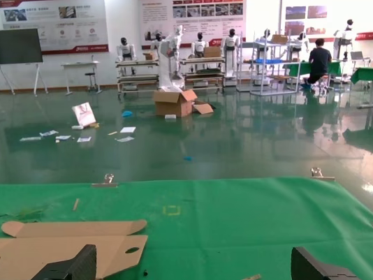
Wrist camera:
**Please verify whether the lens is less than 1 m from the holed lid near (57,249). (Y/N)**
Y.

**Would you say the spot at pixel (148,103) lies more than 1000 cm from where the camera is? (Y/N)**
N.

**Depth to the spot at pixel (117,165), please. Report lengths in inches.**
118.1 in.

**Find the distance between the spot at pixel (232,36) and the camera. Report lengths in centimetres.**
693.4 cm.

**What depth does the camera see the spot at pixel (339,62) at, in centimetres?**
629.5 cm.

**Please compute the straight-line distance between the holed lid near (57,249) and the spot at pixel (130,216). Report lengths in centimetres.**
16.6 cm.

